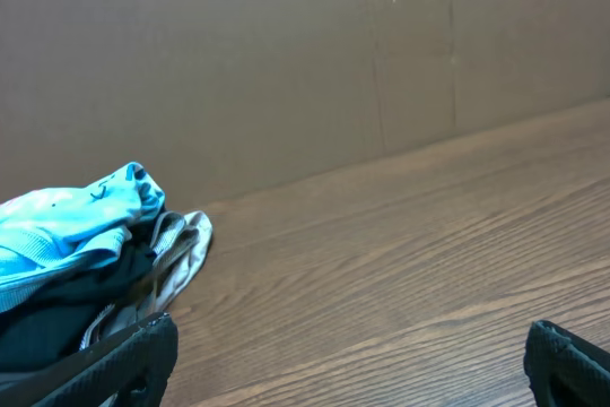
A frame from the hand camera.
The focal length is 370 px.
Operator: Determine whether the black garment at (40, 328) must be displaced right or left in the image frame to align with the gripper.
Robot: Right
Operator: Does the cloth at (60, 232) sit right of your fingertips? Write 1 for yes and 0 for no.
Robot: 0
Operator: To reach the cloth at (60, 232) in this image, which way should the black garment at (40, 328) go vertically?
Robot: Up
